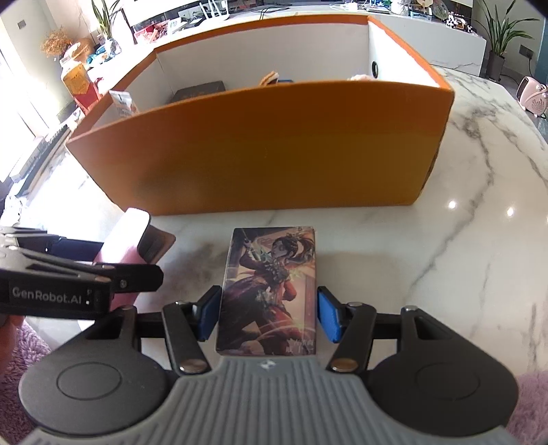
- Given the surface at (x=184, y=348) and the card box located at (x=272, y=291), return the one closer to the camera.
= surface at (x=184, y=348)
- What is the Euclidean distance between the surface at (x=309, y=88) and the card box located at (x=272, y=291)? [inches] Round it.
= 4
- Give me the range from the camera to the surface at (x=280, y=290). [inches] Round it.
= 5
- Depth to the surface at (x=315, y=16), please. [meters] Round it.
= 0.22
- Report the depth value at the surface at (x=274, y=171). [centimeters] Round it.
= 18
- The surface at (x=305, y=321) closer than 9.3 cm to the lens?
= No
